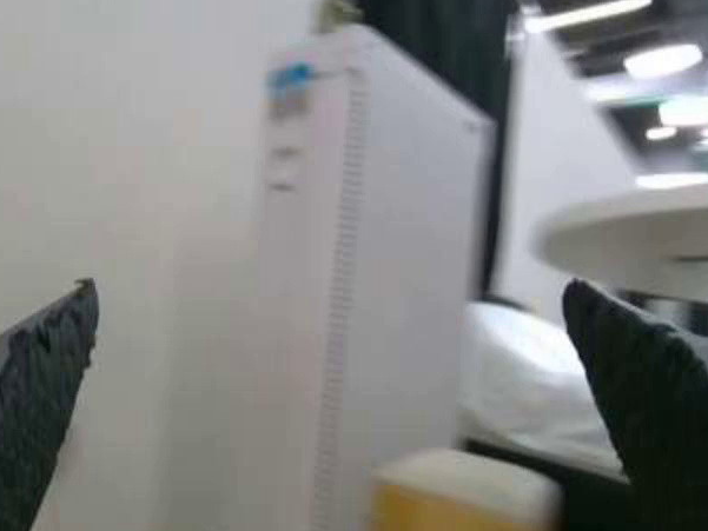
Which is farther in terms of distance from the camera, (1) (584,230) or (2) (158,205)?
(2) (158,205)

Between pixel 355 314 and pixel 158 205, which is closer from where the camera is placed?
pixel 355 314

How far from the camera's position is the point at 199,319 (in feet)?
5.209

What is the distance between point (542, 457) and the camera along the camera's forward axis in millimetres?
2109

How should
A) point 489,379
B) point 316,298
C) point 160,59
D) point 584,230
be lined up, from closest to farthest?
point 584,230 → point 316,298 → point 160,59 → point 489,379

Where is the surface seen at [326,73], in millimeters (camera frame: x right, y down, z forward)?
(-58, -292, 1180)

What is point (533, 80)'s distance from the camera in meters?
3.248

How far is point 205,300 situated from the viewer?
1602 millimetres

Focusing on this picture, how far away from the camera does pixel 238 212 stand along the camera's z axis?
1.688m

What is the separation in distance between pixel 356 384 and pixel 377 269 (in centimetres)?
18.3

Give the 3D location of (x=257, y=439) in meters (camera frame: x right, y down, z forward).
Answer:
(-0.207, 0.281, 1.199)

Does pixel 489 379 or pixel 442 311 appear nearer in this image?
pixel 442 311

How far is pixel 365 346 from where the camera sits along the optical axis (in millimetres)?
1176

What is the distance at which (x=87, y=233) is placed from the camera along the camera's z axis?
131.4cm

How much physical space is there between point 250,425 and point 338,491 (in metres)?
0.223

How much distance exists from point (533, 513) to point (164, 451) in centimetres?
102.8

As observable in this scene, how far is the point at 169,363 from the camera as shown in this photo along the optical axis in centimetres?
151.0

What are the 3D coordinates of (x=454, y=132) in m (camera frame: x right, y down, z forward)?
(0.231, -0.232, 1.391)

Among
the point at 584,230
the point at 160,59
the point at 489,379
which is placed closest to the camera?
the point at 584,230

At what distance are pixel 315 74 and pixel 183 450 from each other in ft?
2.874

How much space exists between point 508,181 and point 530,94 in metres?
0.449

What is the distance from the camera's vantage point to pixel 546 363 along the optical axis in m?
2.104

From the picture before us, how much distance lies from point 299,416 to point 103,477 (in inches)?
23.46
